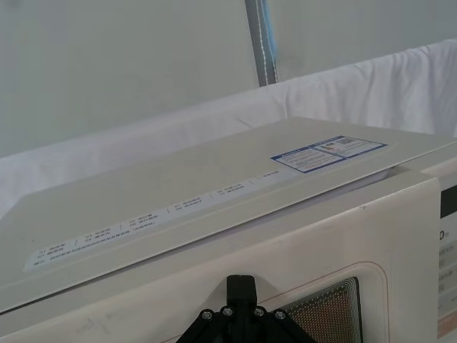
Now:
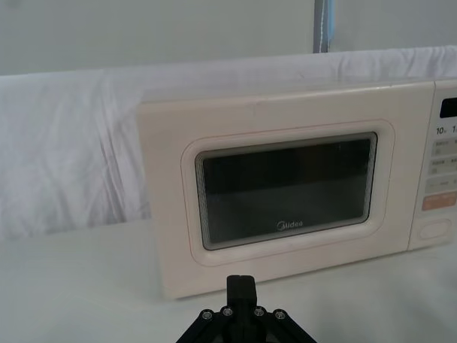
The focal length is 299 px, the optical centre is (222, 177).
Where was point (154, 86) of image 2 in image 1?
[46, 176]
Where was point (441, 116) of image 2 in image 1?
[442, 216]
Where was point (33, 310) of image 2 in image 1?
out of view
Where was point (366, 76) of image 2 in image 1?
[322, 105]
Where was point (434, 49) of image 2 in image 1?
[394, 56]
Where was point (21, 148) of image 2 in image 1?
out of view
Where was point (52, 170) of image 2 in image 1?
out of view
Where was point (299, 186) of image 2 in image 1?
out of view
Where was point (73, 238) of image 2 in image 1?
out of view
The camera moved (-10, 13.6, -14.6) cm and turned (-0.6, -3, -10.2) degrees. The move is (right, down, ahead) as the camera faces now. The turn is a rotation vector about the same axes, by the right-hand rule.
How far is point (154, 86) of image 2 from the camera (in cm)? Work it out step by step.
Match in image 1: (46, 176)
Lens distortion: small
Corrected for the turn = (46, 176) rotated by (0.6, 3, 10.2) degrees = (69, 144)
Disparity in x = 69 - 154 = -85 px
Pixels from centre = 69 - 222 = -153 px
Depth = (focal length * move right - pixels from centre * move ahead) / disparity = (299 * (-10) - (-153) * (-14.6)) / (-85) = (-2990 - 2233.8) / (-85) = -5223.8 / (-85) = 61.5 cm
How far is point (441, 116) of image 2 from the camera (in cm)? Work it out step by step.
Match in image 1: (442, 216)
Lens distortion: small
Corrected for the turn = (442, 216) rotated by (0.6, 3, 10.2) degrees = (456, 256)
Disparity in y = 256 - 116 = 140 px
Pixels from centre = 256 - 177 = 79 px
Depth = (focal length * move down - pixels from centre * move ahead) / disparity = (299 * 13.6 - 79 * (-14.6)) / 140 = (4066.4 - (-1153.4)) / 140 = 5219.8 / 140 = 37.3 cm
